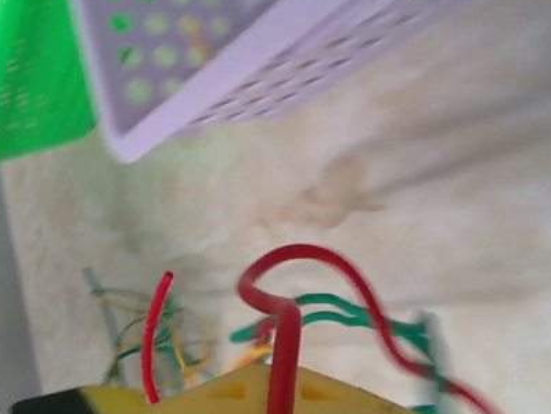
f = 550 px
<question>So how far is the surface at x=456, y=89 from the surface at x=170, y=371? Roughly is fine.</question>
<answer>27cm.</answer>
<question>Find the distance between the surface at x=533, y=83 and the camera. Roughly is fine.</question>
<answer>16cm.</answer>
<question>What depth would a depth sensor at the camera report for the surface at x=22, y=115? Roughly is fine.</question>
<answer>32cm.</answer>
